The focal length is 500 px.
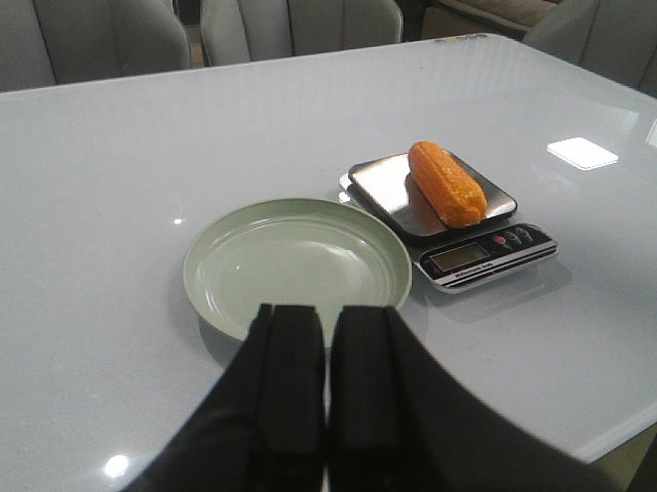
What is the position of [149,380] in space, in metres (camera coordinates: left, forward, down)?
(0.132, 0.371, 0.116)

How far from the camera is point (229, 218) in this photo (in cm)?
48.8

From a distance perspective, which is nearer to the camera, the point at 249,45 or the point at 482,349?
the point at 482,349

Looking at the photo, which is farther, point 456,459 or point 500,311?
point 500,311

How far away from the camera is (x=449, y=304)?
0.446 meters

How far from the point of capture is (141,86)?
2.650 ft

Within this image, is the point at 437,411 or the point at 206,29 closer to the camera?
the point at 437,411

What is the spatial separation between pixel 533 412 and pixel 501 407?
2.2cm

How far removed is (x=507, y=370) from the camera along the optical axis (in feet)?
1.291

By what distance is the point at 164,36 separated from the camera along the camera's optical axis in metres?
1.000

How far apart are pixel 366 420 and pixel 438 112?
2.437 ft

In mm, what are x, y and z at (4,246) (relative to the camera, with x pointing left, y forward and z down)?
(310, 484, 22)

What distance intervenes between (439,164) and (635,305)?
0.712 feet

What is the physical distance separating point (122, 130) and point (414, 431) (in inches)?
27.34

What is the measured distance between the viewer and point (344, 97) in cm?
80.5

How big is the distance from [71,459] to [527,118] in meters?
0.715

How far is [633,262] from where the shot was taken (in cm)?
50.4

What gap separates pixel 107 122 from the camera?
702 millimetres

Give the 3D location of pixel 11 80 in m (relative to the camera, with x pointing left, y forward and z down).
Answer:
(0.604, 0.964, -0.271)

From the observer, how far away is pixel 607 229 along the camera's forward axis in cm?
54.8

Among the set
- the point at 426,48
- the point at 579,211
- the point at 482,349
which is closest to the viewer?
the point at 482,349

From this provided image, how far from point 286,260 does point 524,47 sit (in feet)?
2.708

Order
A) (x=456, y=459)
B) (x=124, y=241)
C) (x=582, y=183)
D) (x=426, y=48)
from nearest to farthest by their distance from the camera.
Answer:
(x=456, y=459)
(x=124, y=241)
(x=582, y=183)
(x=426, y=48)
